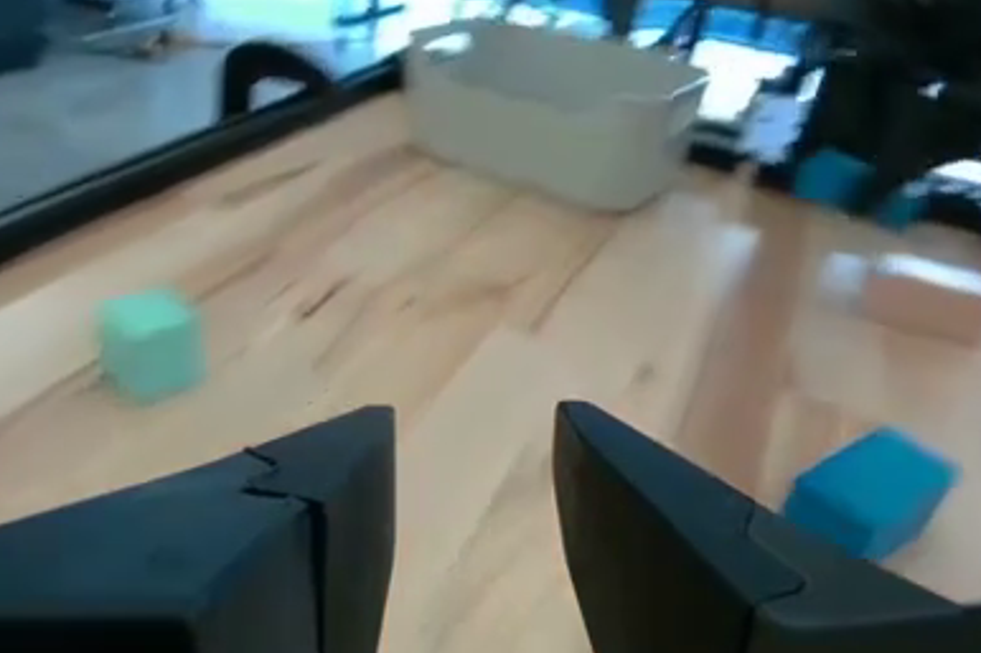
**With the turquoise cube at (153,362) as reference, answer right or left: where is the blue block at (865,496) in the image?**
right

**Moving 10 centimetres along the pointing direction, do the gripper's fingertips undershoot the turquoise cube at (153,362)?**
yes

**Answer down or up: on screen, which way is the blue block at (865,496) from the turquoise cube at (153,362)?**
down

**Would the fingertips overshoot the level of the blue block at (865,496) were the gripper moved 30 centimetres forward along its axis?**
yes

